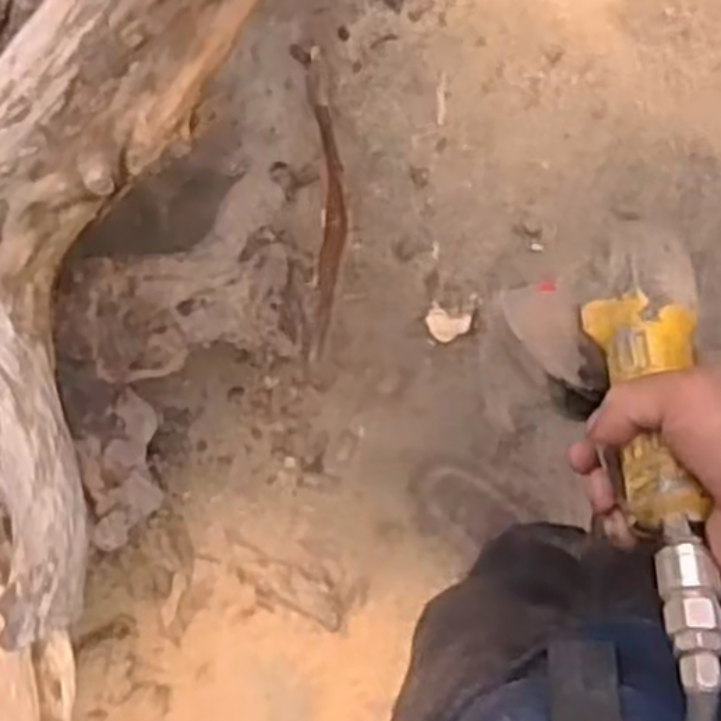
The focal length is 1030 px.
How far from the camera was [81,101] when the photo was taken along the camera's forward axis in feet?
2.591

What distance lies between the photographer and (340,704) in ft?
4.631

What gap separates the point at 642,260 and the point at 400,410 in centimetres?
82.7

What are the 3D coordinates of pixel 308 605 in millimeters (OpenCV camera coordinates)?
(-69, 328, 1394)

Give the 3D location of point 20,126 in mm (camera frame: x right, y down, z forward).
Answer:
(-265, -183, 796)

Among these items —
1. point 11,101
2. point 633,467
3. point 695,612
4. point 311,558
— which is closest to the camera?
point 695,612

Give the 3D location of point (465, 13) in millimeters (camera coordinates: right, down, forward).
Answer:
(133, -440, 1299)

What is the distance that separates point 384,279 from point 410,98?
0.236 m

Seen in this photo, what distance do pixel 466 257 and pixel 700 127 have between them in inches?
12.93

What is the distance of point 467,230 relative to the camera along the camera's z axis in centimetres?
130.6

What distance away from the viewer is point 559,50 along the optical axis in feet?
4.243

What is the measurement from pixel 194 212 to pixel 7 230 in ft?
1.756

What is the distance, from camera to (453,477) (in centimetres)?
129.6

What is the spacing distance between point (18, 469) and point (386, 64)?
28.46 inches

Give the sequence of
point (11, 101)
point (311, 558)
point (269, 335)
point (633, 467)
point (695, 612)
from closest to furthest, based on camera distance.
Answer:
point (695, 612) → point (633, 467) → point (11, 101) → point (269, 335) → point (311, 558)

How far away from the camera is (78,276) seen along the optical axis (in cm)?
111.7

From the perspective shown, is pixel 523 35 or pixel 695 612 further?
pixel 523 35

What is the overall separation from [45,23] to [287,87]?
0.604 metres

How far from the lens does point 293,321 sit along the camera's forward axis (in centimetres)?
129.9

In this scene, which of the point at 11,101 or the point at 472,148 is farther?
the point at 472,148

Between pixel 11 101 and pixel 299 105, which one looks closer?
pixel 11 101

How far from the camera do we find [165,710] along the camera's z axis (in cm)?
142.8

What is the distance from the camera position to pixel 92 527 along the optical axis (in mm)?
1104
